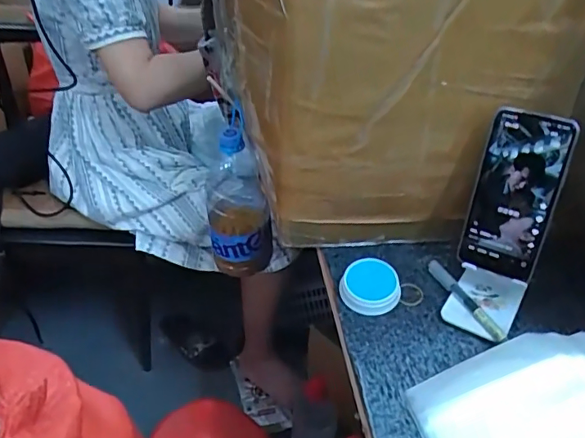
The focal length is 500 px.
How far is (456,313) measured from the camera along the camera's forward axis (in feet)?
1.652

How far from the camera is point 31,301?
3.768 feet

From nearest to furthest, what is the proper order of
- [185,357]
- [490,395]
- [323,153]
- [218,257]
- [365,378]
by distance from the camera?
1. [490,395]
2. [365,378]
3. [323,153]
4. [218,257]
5. [185,357]

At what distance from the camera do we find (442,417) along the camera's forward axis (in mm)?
396

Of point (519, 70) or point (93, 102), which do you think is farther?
point (93, 102)

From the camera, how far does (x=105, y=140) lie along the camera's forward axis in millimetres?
1011

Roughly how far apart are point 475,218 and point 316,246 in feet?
0.610

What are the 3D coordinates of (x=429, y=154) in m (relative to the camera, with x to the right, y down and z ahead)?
(0.144, -0.067, 0.516)

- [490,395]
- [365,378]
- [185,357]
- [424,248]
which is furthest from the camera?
[185,357]

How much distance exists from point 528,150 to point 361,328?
0.234 m

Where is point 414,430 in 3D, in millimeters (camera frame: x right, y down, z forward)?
(100, 174, 406)

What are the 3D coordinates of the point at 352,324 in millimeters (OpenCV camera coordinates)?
(60, 106, 501)

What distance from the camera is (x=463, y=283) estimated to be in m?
0.541

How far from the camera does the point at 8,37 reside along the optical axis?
1460 millimetres

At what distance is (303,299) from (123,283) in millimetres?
440

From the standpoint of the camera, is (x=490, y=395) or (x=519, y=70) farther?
(x=519, y=70)

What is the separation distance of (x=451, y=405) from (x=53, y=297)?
1.020 metres

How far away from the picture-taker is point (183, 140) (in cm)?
110.2

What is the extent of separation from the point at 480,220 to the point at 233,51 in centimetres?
35.7

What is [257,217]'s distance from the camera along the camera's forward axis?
2.725 feet

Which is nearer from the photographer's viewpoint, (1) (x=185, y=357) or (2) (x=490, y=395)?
(2) (x=490, y=395)

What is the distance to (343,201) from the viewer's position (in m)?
0.545

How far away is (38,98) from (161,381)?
92.1 cm
